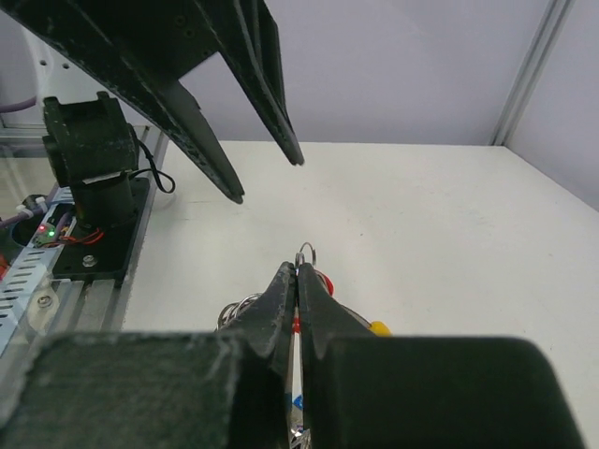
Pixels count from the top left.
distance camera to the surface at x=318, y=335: 7.7 centimeters
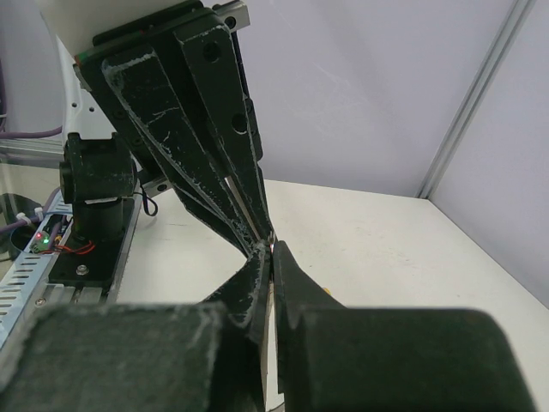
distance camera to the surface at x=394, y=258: 61.0 centimeters
